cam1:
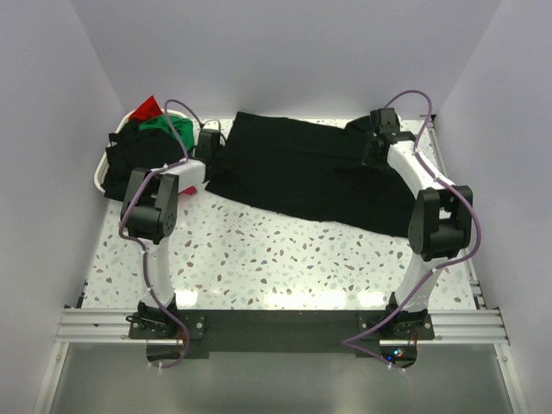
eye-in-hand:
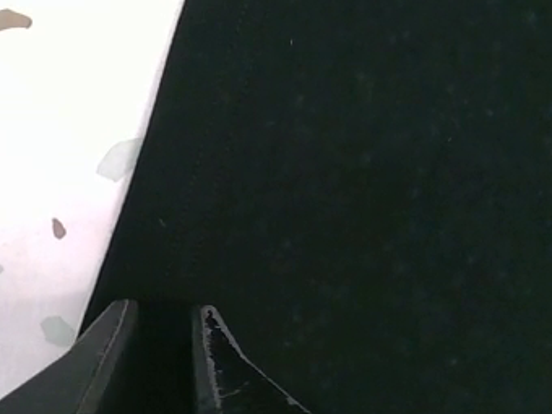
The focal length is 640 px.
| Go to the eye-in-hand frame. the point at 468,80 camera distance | 17.7 cm |
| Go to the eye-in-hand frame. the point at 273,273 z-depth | 16.5 cm |
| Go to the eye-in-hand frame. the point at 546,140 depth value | 18.2 cm |
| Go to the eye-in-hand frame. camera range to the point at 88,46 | 15.6 cm |
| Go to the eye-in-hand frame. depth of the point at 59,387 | 8.9 cm |
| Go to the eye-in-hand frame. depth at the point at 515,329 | 17.9 cm |
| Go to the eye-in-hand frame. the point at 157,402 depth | 15.5 cm |
